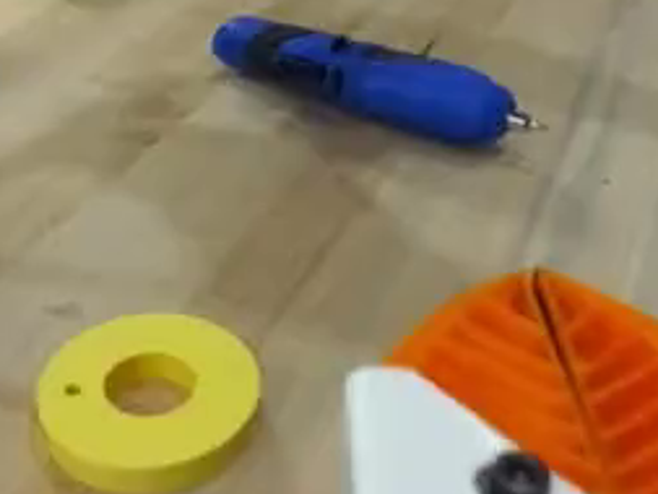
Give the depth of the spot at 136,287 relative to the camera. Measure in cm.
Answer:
45.4 centimetres
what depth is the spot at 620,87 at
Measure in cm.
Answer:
65.1 centimetres
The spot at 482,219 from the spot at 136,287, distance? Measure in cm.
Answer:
18.8 centimetres
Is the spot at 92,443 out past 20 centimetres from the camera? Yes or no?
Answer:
yes
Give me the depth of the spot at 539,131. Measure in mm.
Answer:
599 millimetres
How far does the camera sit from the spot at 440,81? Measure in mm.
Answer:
555 millimetres
